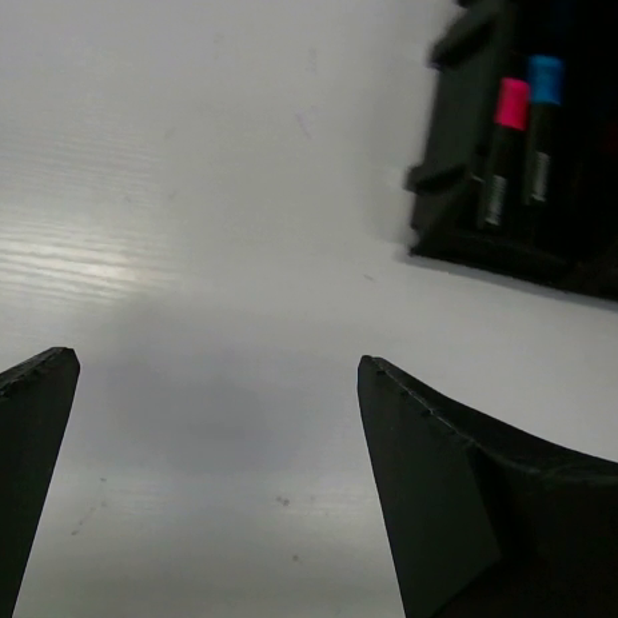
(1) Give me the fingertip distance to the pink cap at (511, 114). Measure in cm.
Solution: ~32.9 cm
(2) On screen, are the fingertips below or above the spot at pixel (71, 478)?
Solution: above
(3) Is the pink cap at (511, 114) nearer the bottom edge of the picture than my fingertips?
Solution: no
